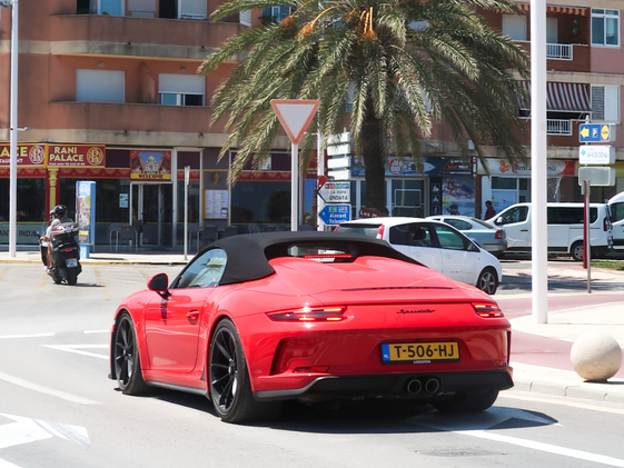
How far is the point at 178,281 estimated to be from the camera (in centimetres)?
823

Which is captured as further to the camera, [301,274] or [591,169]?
[591,169]

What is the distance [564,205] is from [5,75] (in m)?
20.8

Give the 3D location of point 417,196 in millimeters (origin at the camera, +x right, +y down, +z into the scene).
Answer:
(4411, -1578, 43344)

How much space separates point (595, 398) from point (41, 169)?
1298 inches

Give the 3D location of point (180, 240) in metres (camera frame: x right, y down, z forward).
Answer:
(-5.06, 0.26, 40.10)

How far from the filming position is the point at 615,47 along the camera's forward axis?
45.5 m

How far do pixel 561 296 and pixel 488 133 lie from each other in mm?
5083

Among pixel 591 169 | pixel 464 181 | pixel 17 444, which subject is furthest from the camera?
pixel 464 181

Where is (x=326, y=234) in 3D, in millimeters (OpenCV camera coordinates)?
(110, 0, 7917)

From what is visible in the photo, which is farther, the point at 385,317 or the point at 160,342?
the point at 160,342

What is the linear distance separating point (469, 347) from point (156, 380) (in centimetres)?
266

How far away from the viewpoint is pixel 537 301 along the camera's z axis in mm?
13990

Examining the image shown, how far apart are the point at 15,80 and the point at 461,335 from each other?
93.8ft

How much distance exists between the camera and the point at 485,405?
7469 millimetres

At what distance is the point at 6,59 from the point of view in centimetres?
3863

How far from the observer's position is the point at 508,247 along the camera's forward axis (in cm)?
3473

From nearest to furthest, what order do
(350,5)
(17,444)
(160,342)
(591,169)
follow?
(17,444) < (160,342) < (591,169) < (350,5)

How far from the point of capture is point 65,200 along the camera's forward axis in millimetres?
39046

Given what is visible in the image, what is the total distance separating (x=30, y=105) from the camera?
1516 inches

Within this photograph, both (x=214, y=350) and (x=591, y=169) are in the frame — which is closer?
(x=214, y=350)

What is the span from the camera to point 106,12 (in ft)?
129

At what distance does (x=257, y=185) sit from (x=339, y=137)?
59.1 ft
